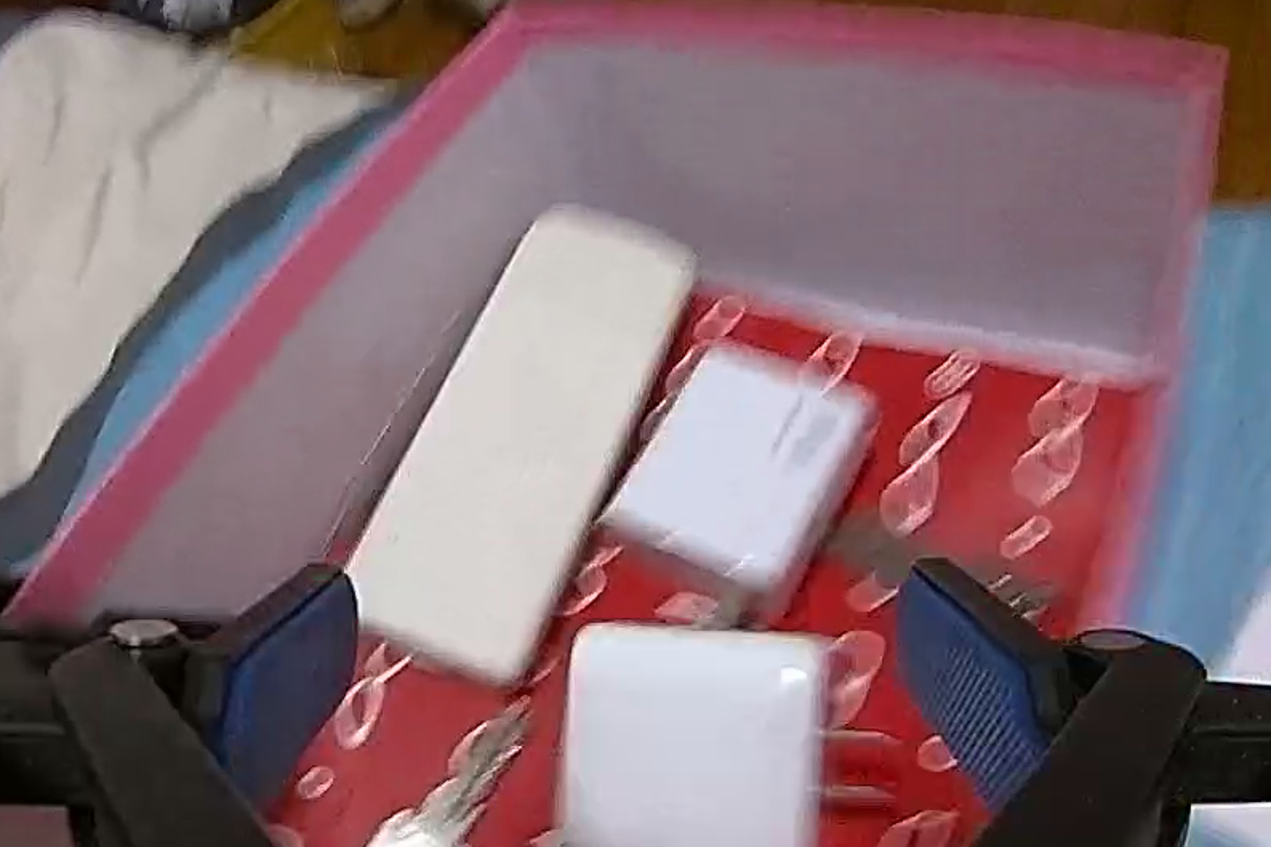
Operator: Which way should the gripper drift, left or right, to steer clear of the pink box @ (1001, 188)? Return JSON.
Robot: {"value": "left"}
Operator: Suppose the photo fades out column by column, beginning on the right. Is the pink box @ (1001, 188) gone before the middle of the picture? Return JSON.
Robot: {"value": "yes"}
